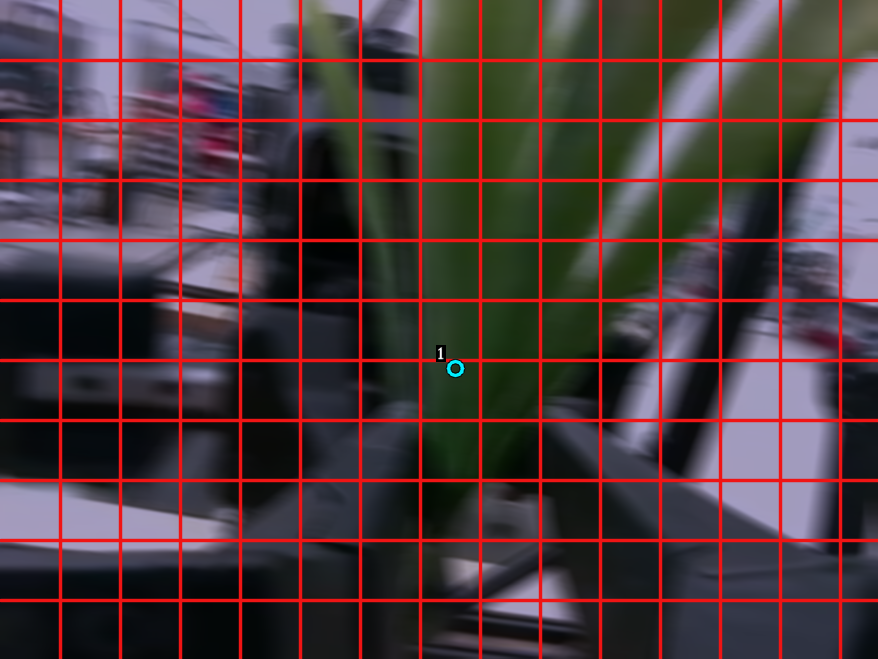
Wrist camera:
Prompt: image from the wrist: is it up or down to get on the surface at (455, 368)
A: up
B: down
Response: A

